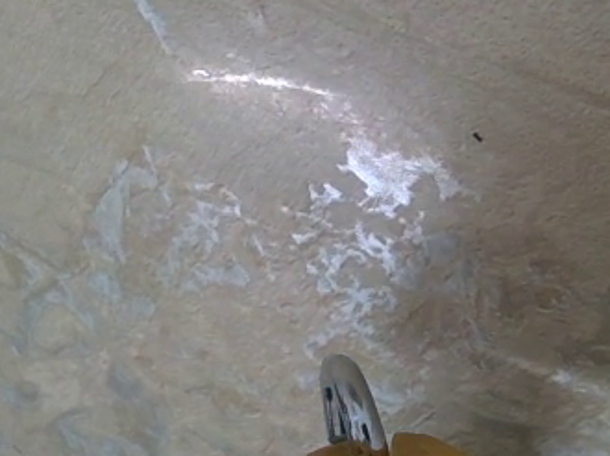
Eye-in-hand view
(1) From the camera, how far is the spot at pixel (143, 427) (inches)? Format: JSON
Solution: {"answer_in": 6.0}
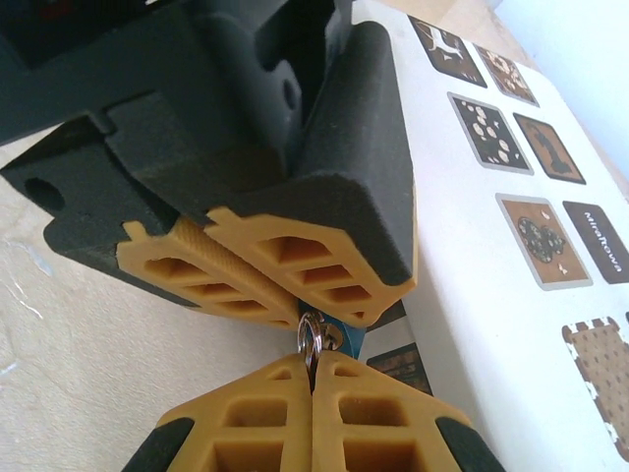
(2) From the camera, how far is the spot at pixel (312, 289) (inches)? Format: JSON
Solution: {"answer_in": 3.0}
